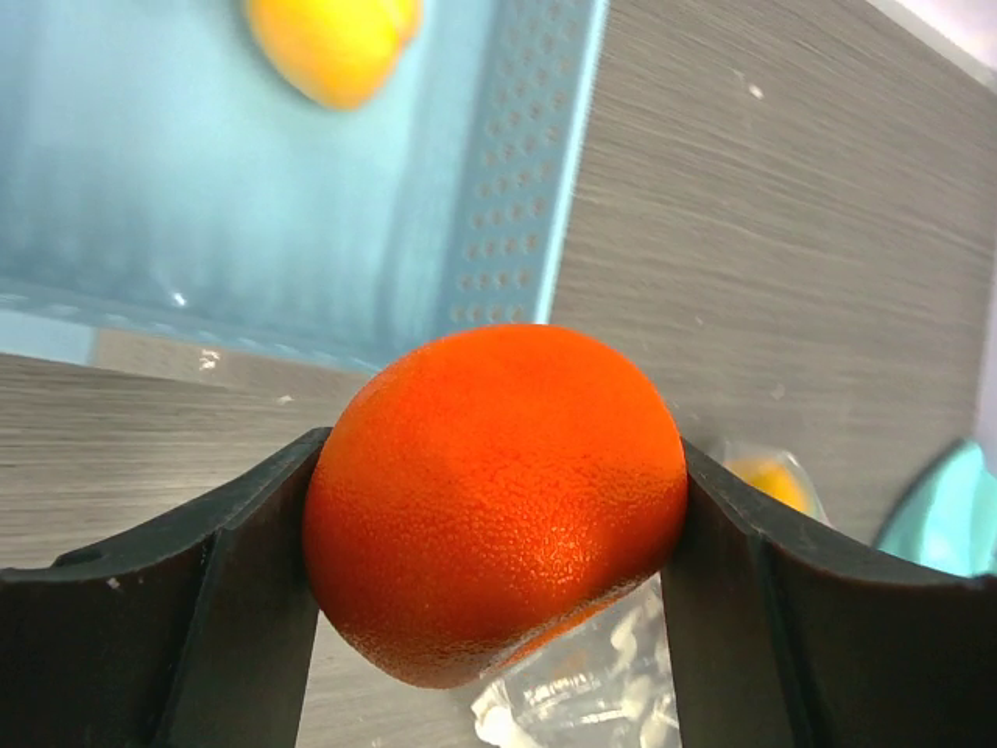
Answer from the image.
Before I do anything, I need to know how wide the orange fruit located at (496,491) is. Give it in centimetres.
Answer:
7.2 cm.
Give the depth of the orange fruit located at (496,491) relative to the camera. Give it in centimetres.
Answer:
9.5 cm.
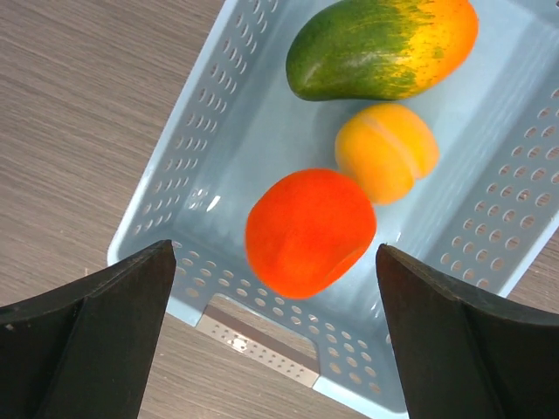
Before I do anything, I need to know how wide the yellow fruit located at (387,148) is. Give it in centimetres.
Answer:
5.3 cm.
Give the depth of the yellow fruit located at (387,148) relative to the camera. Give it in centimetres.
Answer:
20.5 cm.
